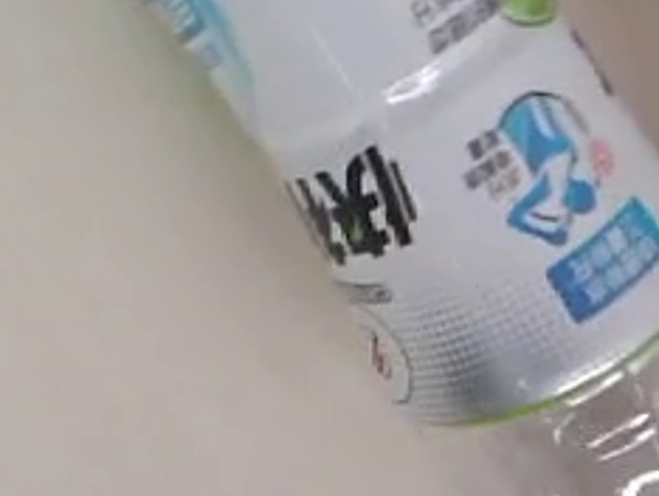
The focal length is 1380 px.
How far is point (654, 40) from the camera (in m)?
0.314
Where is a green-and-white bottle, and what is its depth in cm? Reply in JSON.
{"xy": [390, 136], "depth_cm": 22.4}
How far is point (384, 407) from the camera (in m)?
0.302
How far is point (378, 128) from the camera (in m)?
0.224
